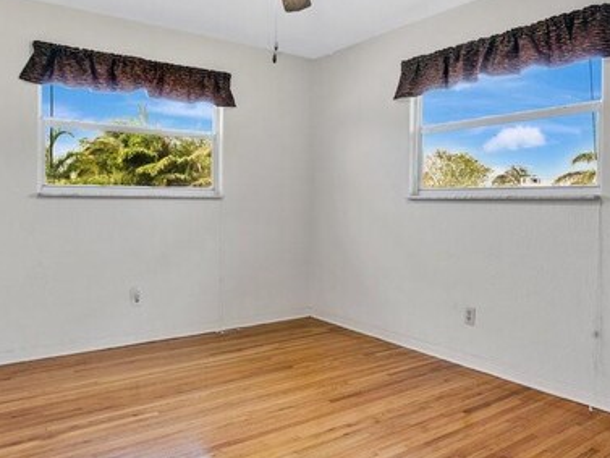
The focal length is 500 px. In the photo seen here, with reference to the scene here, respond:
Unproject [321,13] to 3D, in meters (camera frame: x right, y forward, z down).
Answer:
(0.11, 3.52, -1.54)

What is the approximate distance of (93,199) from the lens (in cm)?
364

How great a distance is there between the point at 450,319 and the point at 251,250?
1795mm

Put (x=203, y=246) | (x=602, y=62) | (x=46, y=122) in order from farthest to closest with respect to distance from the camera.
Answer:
(x=203, y=246)
(x=46, y=122)
(x=602, y=62)

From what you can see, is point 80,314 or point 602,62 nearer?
point 602,62

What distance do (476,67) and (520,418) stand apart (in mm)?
2115

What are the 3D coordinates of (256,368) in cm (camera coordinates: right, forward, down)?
(-32, 336, 91)

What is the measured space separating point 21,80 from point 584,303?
3749mm

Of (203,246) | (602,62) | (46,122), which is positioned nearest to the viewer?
(602,62)

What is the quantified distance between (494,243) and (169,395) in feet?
7.21

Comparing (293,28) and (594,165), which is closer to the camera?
(594,165)

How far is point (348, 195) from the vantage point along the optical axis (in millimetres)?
4405

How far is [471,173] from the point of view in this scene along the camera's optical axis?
11.5 ft

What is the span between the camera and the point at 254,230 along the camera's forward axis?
4.45 meters

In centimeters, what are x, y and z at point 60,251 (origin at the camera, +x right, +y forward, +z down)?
(-171, 353, 15)

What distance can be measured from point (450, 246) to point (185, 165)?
2.18m

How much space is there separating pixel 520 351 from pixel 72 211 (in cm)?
313

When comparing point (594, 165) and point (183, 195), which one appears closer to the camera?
point (594, 165)

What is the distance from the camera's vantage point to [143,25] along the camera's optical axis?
148 inches

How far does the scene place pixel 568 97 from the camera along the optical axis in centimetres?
291

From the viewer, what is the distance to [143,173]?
3.93 metres

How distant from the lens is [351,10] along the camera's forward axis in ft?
11.4

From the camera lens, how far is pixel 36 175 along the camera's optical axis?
135 inches
